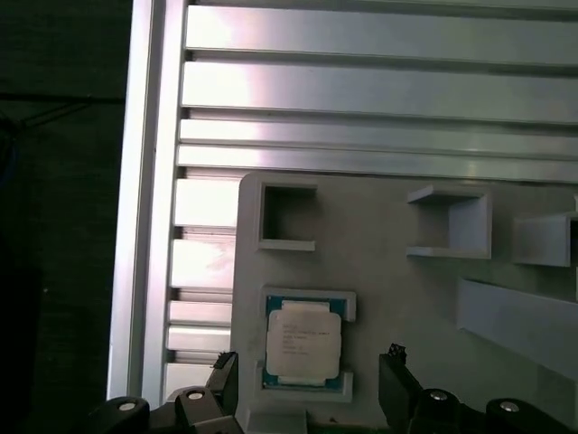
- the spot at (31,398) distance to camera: 1051 mm
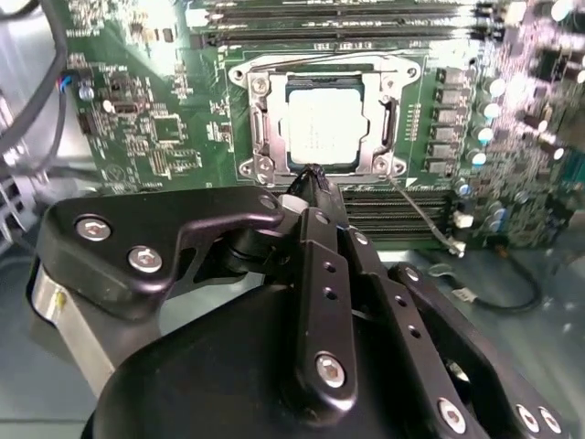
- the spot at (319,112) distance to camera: 200 mm
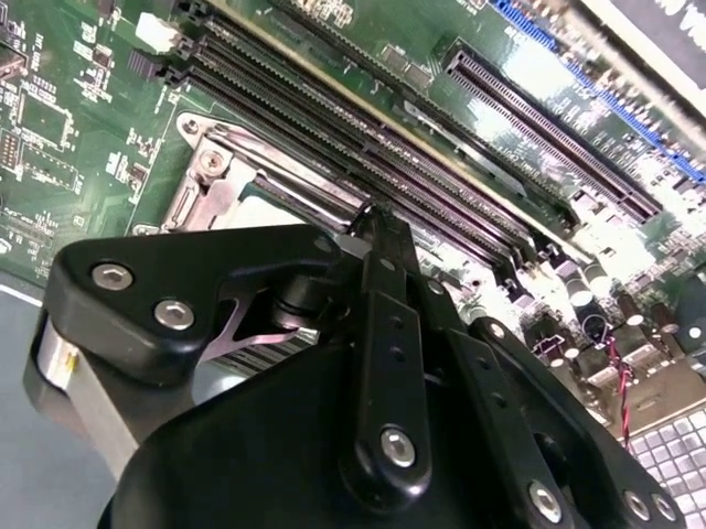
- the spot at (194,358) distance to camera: 74 mm
